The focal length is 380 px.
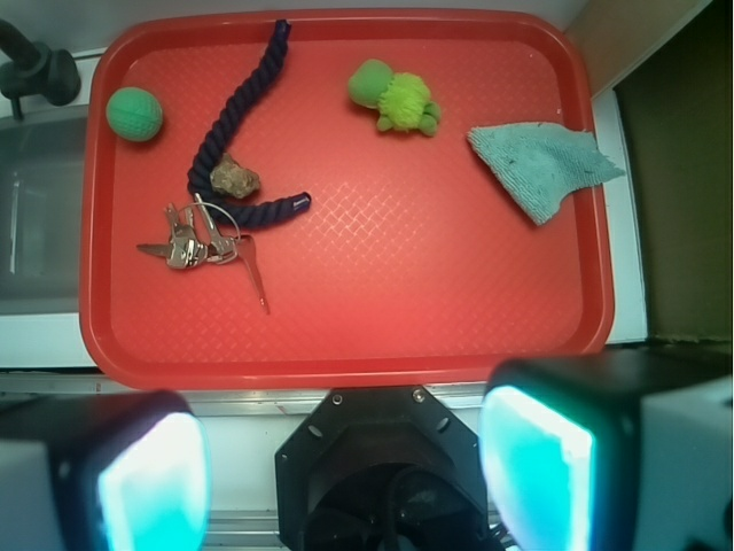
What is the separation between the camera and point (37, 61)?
28.0cm

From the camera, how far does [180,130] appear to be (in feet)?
1.007

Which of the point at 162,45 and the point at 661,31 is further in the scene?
the point at 162,45

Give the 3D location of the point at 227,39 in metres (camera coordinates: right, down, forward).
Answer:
(-0.104, -0.207, 0.312)

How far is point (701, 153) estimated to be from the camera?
0.244 m

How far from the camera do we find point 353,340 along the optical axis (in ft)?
0.975

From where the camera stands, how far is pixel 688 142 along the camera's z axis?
0.254 meters

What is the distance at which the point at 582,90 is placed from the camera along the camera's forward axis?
0.305 meters

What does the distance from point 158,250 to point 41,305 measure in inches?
4.40

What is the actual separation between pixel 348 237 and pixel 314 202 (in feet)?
0.127

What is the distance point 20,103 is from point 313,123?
268mm

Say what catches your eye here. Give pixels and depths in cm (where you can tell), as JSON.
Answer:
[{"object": "blue cloth", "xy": [544, 168], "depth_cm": 29.3}, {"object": "red tray", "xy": [379, 321], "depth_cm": 29.9}, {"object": "dark navy rope", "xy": [228, 126]}, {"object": "green plush toy", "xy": [397, 101], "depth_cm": 28.1}, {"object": "green ball", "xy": [134, 115], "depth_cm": 28.1}, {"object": "brown rock", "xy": [233, 177], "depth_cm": 27.6}]

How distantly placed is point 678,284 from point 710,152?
0.334 ft

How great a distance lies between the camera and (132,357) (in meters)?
0.290

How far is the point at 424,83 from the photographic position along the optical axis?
31.6cm

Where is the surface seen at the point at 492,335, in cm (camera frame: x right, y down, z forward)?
(11.5, 4.4, 30.1)
